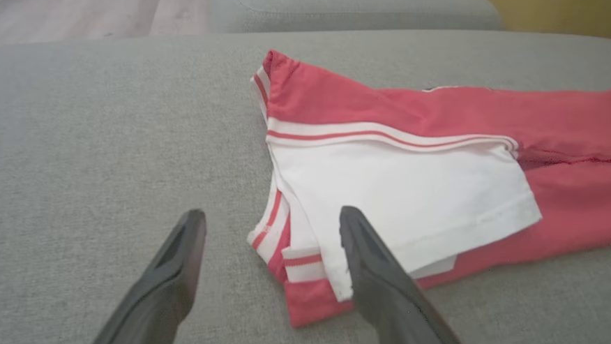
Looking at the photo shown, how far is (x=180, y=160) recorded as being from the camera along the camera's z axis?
0.717 feet

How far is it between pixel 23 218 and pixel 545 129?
344mm

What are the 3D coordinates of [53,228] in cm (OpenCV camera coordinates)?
(-14.0, 3.1, 17.2)

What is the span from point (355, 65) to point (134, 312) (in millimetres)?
315

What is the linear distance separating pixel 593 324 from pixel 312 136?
185 millimetres

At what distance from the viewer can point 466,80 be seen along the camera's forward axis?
33.4 centimetres

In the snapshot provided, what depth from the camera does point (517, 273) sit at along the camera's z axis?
194 millimetres

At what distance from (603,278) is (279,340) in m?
0.19

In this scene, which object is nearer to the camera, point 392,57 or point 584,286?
point 584,286

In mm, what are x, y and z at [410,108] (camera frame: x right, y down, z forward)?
(74, -45, 253)

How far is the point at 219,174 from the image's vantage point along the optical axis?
0.21 metres

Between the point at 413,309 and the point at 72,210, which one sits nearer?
the point at 413,309

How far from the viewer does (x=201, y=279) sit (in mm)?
165

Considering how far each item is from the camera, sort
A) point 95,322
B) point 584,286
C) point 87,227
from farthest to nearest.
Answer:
1. point 584,286
2. point 87,227
3. point 95,322

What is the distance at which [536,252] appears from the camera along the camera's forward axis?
19.6 centimetres

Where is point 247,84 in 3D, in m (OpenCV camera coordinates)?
(-0.051, -0.075, 0.294)

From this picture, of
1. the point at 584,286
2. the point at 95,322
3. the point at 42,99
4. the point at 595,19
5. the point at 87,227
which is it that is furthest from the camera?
the point at 595,19

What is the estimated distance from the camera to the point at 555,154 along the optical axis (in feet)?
0.78

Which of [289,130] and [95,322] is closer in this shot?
[95,322]

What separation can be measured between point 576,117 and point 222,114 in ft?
0.88

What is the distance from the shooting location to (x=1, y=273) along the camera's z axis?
0.15 m

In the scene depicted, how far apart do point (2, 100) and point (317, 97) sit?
258 mm

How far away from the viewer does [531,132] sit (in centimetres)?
24.4
